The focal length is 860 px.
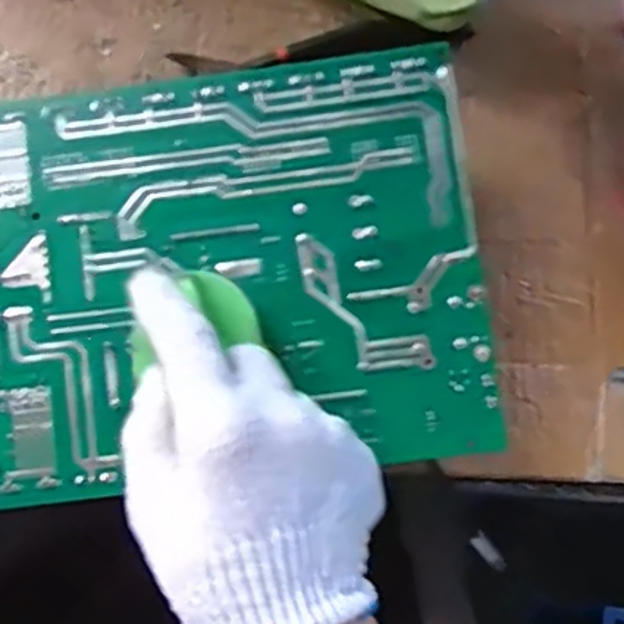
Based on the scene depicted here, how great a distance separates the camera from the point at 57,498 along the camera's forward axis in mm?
371

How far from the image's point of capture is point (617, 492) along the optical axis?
16.65 inches

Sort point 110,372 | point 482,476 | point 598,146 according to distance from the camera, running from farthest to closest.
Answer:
point 598,146
point 482,476
point 110,372

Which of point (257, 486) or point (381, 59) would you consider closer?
point (257, 486)

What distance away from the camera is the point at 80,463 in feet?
1.219

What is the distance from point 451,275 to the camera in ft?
1.267

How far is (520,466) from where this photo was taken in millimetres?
420

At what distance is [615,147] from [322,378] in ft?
0.692

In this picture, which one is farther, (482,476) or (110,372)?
(482,476)

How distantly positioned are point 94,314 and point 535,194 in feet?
0.777

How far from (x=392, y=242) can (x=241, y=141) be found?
84 millimetres

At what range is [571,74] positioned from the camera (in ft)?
1.567

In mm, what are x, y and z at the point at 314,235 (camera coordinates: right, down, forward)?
(1, -34, 390)

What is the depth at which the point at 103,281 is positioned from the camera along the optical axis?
1.260 ft

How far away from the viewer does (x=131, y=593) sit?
1.651 ft

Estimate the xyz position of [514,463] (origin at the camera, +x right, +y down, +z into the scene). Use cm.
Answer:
(9.8, 7.4, 42.0)

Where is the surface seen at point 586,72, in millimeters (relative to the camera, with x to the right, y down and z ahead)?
(148, -129, 476)

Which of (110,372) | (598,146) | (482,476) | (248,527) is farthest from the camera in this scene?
(598,146)

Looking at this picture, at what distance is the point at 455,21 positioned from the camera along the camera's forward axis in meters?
0.438

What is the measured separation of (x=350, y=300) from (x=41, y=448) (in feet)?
0.500

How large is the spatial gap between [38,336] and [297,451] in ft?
0.495

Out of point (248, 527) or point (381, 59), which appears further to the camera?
point (381, 59)
